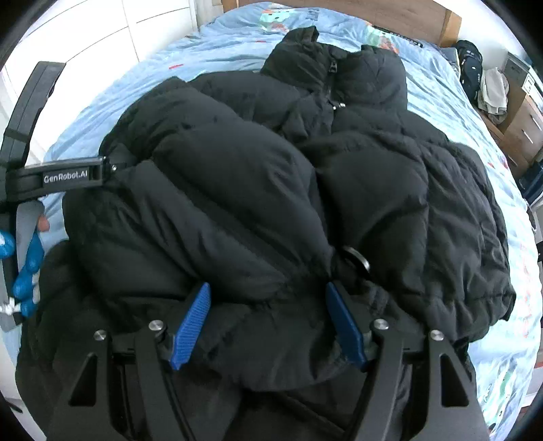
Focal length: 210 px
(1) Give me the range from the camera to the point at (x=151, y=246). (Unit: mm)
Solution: It's roughly 105 millimeters from the lens.
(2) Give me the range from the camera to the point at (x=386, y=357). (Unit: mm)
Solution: It's roughly 52 millimeters from the lens.
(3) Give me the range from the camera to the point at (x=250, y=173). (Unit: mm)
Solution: It's roughly 108 millimeters from the lens.
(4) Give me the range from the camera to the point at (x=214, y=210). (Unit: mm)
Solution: It's roughly 111 millimeters from the lens.
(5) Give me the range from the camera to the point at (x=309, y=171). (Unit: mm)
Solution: It's roughly 122 millimeters from the lens.
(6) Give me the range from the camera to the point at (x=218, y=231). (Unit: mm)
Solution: It's roughly 107 millimeters from the lens.
